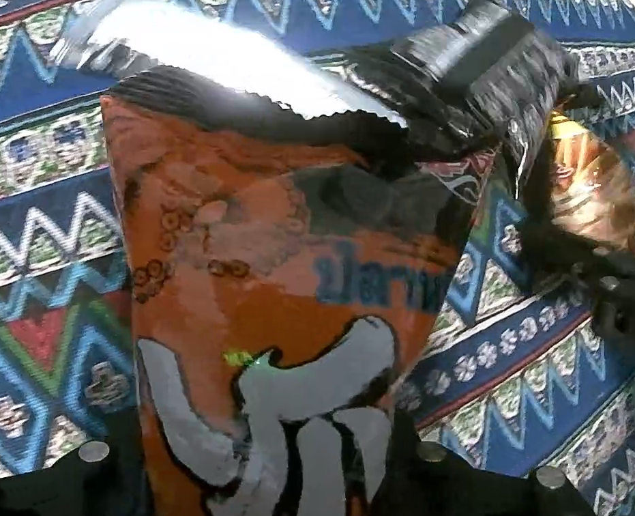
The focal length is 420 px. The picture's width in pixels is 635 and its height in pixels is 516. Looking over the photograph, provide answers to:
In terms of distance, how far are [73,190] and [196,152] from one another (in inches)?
2.68

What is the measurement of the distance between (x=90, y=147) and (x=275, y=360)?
0.353ft

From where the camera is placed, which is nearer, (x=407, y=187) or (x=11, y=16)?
(x=407, y=187)

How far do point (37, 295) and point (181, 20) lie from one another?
11.6 cm

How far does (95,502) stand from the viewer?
6.2 centimetres

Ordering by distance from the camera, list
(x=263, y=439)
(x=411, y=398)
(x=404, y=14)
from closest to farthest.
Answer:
(x=263, y=439)
(x=411, y=398)
(x=404, y=14)

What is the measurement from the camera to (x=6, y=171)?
0.114 meters

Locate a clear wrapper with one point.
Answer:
[193, 41]

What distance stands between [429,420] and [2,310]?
0.527ft

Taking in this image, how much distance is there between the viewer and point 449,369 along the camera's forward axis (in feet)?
0.526

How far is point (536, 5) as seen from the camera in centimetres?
20.7

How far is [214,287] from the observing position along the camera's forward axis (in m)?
0.073

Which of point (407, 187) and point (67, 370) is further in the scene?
point (67, 370)

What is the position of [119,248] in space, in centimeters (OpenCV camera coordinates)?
(-6.5, -0.3, 12.7)

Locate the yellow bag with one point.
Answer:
(590,184)

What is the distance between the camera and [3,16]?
4.42 inches

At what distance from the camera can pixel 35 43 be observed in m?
0.119

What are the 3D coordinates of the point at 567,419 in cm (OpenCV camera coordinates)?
(12.8, 7.8, 17.1)

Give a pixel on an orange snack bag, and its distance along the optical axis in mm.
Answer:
(261,323), 72 mm

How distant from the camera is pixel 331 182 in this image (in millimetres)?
83
